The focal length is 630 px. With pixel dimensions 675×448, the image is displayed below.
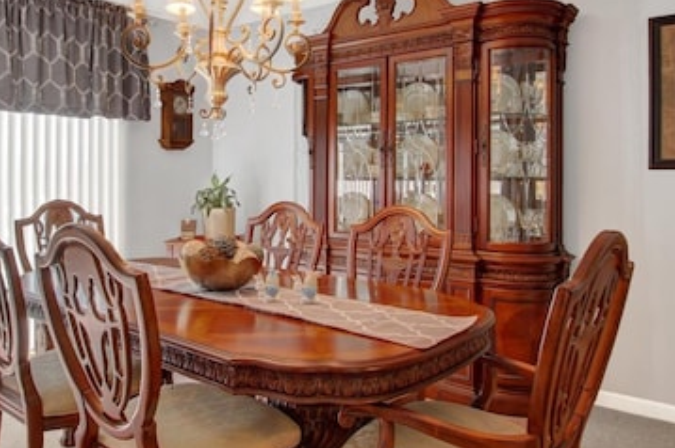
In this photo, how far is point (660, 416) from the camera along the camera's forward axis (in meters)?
3.37

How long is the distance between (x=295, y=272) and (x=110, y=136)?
2.20 meters

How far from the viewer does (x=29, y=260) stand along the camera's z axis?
3.01m

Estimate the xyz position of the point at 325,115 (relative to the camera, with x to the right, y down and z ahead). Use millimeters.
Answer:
(-87, -689, 3946)

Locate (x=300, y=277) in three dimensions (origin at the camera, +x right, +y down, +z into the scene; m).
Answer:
(-0.16, 0.22, 2.69)

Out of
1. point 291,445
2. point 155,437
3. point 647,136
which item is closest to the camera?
point 155,437

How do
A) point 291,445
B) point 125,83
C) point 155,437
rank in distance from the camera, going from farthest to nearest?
1. point 125,83
2. point 291,445
3. point 155,437

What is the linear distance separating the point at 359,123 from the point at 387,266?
1.26m

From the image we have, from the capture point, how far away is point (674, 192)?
326cm

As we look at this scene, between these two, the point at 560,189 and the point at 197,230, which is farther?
the point at 197,230

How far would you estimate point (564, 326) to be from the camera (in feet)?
4.43

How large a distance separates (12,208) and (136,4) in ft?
7.29

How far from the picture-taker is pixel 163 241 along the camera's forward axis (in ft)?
15.5

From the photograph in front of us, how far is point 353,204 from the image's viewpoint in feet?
12.8

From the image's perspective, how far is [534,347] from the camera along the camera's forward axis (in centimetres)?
336

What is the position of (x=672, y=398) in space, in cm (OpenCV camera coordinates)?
(160, 83, 336)

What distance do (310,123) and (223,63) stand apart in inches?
68.7

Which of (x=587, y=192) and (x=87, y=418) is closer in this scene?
(x=87, y=418)

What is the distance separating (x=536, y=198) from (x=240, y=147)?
240 cm

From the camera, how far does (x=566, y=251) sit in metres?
3.51

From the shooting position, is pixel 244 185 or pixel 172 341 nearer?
pixel 172 341

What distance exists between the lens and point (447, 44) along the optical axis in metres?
3.42

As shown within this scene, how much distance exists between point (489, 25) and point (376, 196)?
114cm
